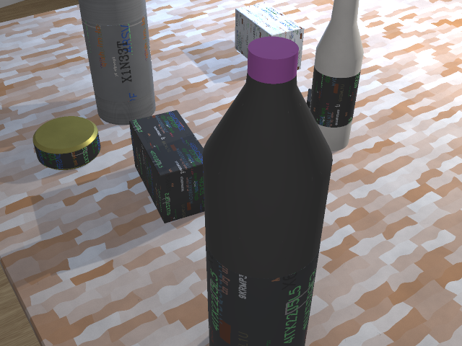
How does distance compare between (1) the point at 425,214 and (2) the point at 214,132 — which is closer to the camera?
(2) the point at 214,132

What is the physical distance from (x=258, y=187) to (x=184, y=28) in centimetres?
79.8

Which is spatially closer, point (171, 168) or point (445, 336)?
point (445, 336)

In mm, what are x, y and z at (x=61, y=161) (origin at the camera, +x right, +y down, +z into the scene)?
(-219, -15, 719)

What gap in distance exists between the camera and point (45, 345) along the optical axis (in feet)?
1.726

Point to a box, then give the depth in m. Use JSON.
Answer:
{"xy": [169, 164], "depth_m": 0.624}

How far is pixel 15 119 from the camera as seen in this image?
82.7cm

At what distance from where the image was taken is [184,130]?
67.6cm

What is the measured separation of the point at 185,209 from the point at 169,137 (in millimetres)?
89

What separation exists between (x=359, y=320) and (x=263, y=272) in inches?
8.20

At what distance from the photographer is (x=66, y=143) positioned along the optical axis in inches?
28.35

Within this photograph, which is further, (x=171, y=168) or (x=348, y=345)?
(x=171, y=168)

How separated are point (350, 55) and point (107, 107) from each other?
1.154 ft

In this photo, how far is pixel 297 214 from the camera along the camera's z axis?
358 millimetres

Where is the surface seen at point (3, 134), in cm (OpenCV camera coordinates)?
(-32.7, -5.5, 79.7)

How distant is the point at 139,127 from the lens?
681 mm

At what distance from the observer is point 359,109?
85.3 centimetres

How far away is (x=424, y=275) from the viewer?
0.595 meters
